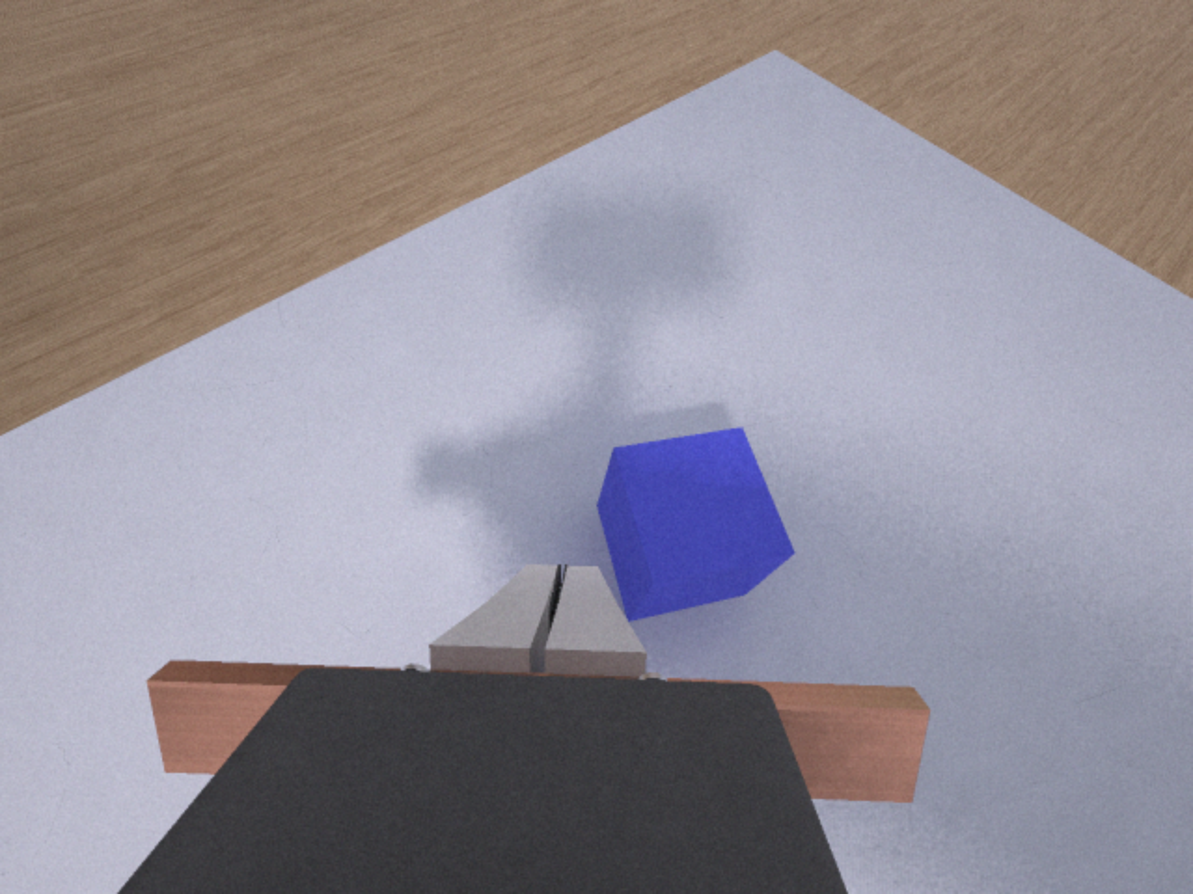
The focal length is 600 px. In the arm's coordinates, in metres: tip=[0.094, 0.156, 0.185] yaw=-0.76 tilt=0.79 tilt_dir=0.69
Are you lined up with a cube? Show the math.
Cube: pixel (688, 522)
Where the gripper would land if lowered straight down: (544, 656)
Error right in the image ≈ 0.043 m
Error up in the image ≈ 0.037 m
Image right, in the arm's axes = (cos(yaw), sin(yaw)) = (cos(-0.76), sin(-0.76)) = (0.725, -0.689)
Image up, in the arm's axes = (-sin(yaw), cos(yaw)) = (0.689, 0.725)
Move = error right · image right + error up · image up = 0.043 · (0.725, -0.689) + 0.037 · (0.689, 0.725) = (0.057, -0.003) m
Goal = tip + move = (0.094, 0.156) + (0.057, -0.003) = (0.151, 0.153) m
Length of the move = √(0.057² + (-0.003)²) = 0.057 m
Lined up (within 0.02 m)? 0.057 ≥ 0.02, so no
